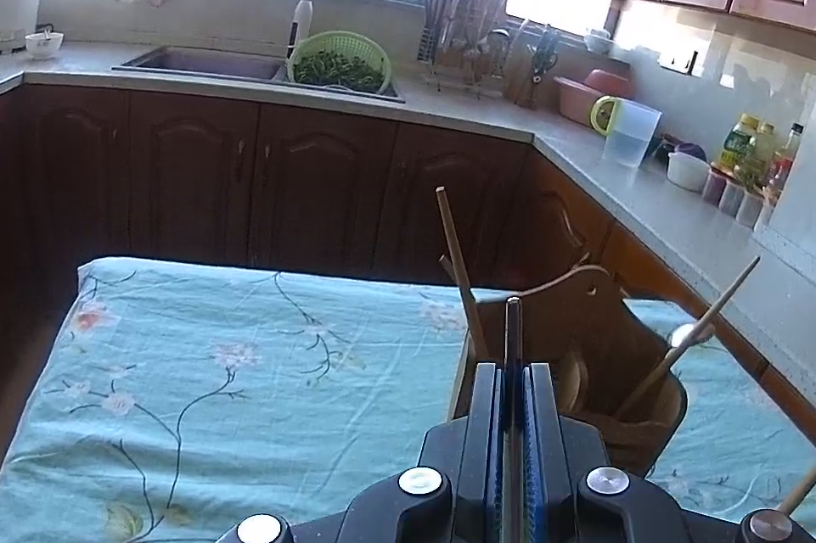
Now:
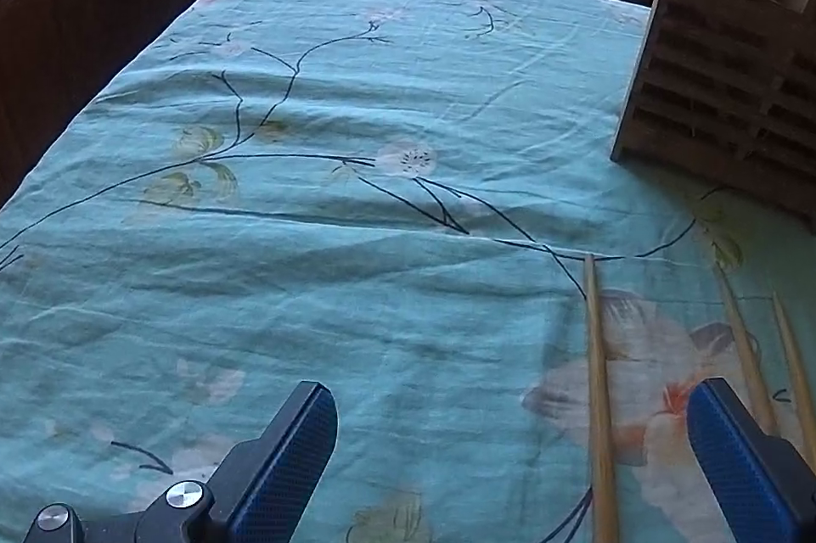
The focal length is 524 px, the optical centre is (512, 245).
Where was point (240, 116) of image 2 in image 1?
[149, 498]
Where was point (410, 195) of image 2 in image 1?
out of view
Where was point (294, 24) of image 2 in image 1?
[164, 372]
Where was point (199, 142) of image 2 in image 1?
[123, 523]
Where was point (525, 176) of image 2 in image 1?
hidden
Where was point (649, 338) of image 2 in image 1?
out of view
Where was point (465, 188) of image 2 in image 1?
out of view
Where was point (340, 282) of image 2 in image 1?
out of view
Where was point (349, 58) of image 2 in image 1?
[217, 423]
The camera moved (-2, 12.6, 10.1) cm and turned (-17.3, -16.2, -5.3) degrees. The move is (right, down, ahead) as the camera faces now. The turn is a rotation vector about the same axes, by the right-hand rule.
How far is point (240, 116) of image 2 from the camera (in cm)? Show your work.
Match in image 1: (149, 498)
Lens distortion: too large to triangulate
Depth ≈ 25.0 cm
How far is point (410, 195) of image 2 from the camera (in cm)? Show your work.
Match in image 1: out of view, so can't triangulate
Depth ≈ 23.1 cm
